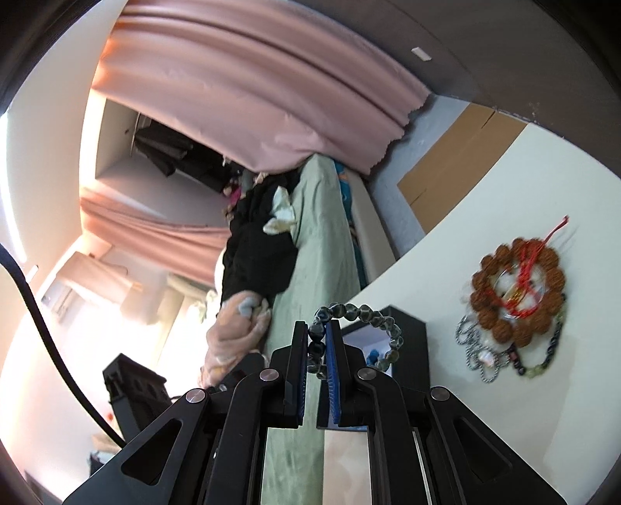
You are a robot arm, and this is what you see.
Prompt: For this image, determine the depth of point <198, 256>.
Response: The range from the camera to point <198, 256> is 2.020 meters.

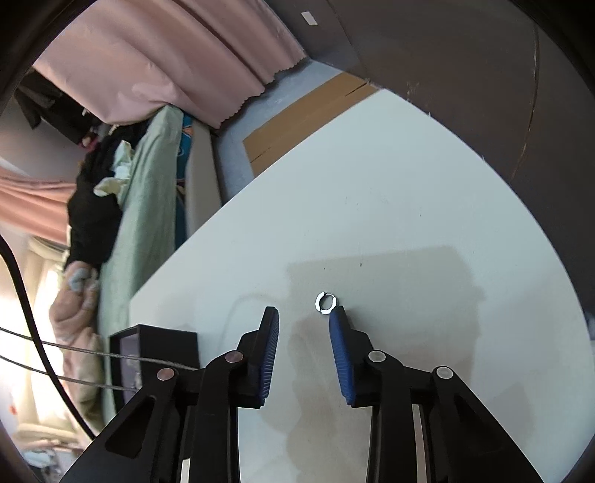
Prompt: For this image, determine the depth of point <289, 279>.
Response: The range from the camera to point <289, 279> is 0.147 meters.

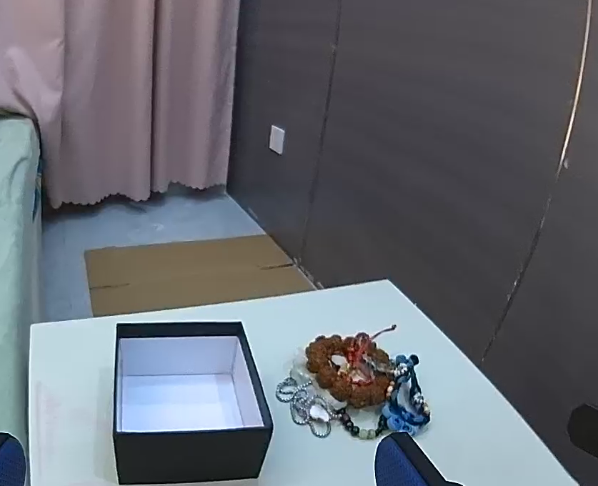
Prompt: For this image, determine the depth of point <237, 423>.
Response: The range from the camera to point <237, 423> is 0.320 meters.

